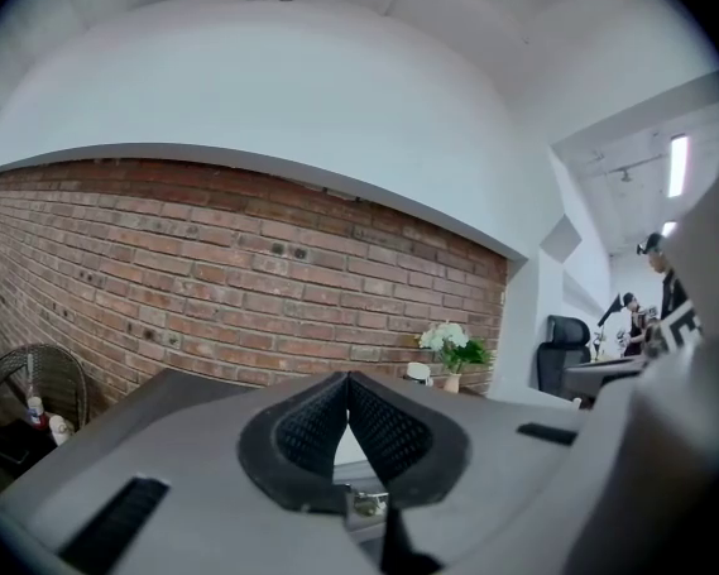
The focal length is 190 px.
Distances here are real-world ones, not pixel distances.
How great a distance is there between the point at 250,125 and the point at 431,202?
606mm

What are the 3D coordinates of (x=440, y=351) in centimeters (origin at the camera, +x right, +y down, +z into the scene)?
(27.7, 22.1, 62.0)

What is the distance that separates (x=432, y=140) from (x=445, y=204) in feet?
0.880

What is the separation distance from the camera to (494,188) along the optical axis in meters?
0.716

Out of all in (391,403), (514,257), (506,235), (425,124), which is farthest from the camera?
(514,257)

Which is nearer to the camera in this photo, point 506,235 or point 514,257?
point 506,235

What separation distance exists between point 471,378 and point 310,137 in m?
1.201

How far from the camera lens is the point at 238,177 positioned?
494 millimetres

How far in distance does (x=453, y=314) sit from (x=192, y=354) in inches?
38.60

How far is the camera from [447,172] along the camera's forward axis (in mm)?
612

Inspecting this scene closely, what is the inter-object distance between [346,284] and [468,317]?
1.962 ft

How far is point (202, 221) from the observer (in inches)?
18.24

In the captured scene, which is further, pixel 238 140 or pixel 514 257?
pixel 514 257

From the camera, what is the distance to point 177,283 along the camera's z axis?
17.31 inches

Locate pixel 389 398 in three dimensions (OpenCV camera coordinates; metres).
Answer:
(0.014, 0.049, 0.079)

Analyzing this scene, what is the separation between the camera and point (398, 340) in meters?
0.695

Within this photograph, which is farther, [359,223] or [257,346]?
[359,223]

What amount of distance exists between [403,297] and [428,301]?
4.75 inches

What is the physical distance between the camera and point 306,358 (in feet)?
1.905

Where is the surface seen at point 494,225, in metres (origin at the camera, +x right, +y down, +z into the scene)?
(0.580, -0.254, 0.703)

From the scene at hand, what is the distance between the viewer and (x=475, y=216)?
2.162 feet

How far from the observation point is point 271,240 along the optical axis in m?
0.541

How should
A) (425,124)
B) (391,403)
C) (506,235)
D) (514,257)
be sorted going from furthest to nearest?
(514,257) → (506,235) → (425,124) → (391,403)
